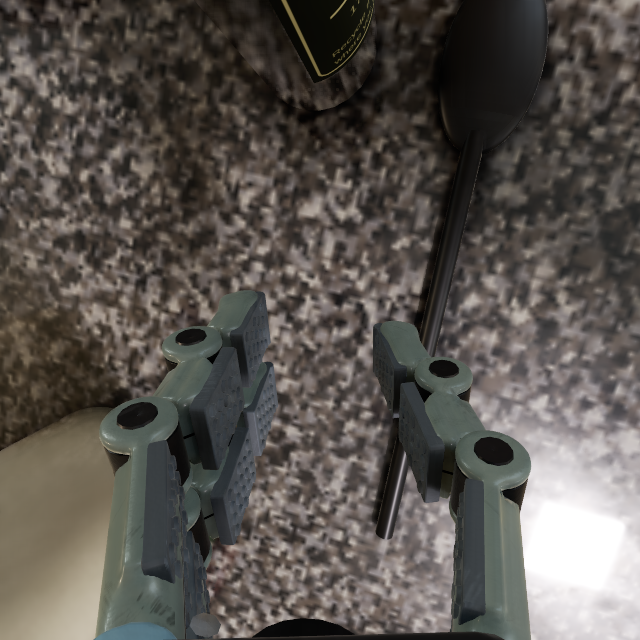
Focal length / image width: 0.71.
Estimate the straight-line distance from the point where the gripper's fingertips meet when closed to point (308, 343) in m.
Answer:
0.11

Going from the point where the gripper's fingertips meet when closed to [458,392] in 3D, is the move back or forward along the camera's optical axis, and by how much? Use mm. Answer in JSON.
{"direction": "back", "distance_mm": 29}

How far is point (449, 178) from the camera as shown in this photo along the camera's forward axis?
0.23 m

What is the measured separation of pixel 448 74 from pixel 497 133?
3.5 cm

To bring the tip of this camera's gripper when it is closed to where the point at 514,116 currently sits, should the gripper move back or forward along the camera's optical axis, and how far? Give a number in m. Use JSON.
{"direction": "forward", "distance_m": 0.063}

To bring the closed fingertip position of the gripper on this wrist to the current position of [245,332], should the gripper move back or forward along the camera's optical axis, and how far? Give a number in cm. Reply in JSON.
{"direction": "back", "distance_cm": 2.3}

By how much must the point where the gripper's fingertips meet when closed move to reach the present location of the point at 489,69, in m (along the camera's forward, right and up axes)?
(0.059, 0.074, 0.124)

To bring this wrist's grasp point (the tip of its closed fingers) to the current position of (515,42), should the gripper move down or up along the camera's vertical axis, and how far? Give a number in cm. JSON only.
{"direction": "up", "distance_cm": 13.4}

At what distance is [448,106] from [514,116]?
0.03 meters

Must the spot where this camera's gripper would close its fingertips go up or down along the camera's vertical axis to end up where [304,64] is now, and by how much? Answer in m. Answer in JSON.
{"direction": "up", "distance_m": 0.104}

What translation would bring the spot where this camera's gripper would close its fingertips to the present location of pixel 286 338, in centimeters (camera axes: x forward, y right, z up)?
(10.8, -1.9, 0.3)

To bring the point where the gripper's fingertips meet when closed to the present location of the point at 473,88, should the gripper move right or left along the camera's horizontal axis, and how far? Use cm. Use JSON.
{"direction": "right", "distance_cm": 6.8}

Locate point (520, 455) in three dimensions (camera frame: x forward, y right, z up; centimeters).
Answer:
(9.4, 4.1, -2.8)

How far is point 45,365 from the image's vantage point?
0.28 m

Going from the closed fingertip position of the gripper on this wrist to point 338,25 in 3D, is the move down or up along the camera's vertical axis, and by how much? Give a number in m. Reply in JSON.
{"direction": "up", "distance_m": 0.108}

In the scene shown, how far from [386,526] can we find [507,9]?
257 millimetres

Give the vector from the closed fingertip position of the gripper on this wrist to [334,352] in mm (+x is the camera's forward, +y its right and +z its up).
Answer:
(105, 7, -4)

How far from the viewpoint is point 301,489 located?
268 mm

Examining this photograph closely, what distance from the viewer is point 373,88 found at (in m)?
0.22

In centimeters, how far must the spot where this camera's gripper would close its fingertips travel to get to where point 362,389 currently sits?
11.1
